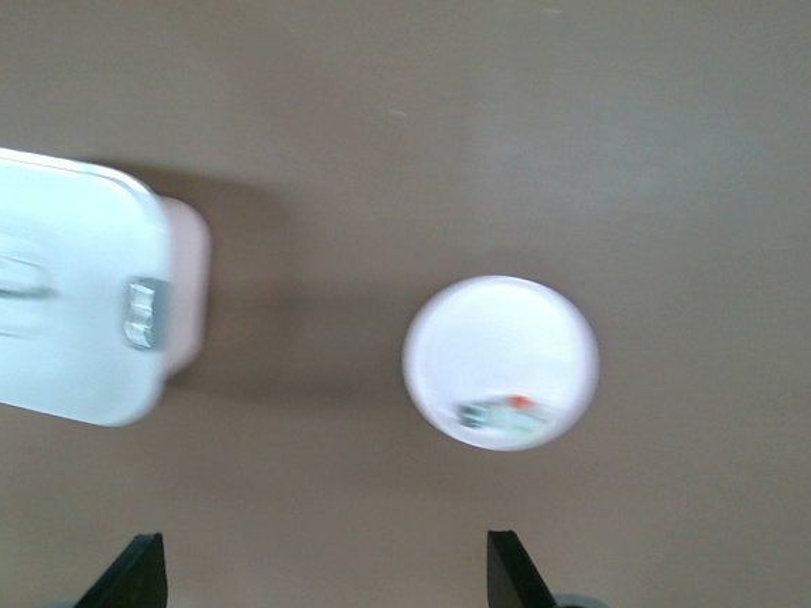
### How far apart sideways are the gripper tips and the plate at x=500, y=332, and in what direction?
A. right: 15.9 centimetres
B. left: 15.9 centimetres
A. right: 15.9 centimetres

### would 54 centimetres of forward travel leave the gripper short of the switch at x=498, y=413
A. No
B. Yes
A. No

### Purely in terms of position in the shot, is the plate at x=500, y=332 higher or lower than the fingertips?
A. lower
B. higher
B. higher

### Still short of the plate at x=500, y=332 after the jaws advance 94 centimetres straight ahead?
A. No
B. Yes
A. No

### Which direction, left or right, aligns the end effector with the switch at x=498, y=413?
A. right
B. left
A. right

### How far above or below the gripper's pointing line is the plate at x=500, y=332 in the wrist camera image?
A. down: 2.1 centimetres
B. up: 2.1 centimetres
B. up: 2.1 centimetres

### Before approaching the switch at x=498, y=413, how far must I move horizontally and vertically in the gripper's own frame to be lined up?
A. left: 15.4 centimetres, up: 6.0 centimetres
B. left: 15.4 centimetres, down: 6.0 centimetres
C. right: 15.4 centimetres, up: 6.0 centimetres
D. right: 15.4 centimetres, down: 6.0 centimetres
D. right: 15.4 centimetres, down: 6.0 centimetres

